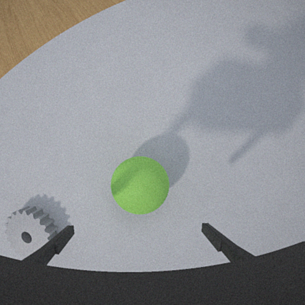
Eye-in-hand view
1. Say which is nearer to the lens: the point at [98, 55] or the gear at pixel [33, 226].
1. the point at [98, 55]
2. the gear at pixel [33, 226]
2
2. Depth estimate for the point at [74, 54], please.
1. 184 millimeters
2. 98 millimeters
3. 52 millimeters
1
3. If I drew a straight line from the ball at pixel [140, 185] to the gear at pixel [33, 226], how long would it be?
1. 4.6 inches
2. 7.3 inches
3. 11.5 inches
1
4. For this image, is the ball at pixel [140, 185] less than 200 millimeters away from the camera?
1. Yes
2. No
1
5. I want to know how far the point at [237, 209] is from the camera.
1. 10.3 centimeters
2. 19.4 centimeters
2
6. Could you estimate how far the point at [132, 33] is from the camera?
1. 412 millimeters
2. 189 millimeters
2
